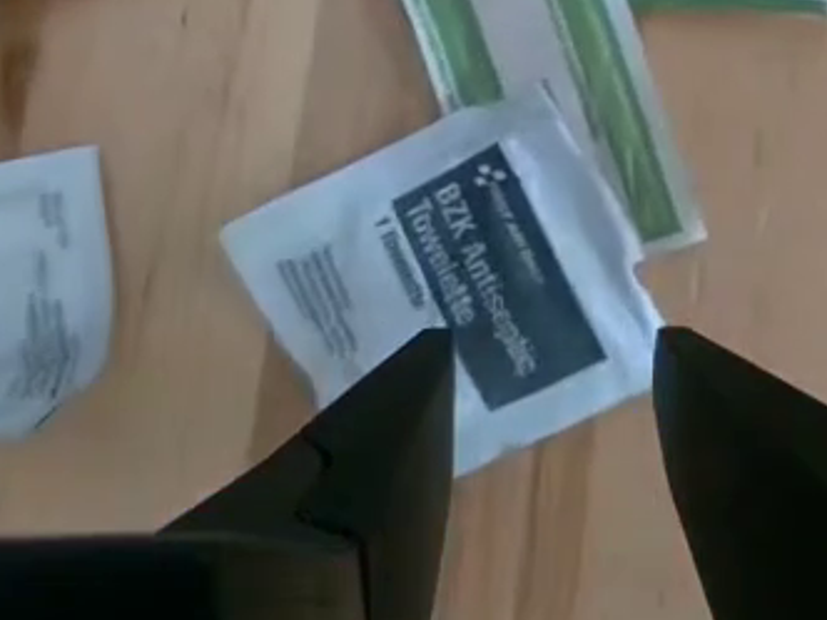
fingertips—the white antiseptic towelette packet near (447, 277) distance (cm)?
2.8 centimeters

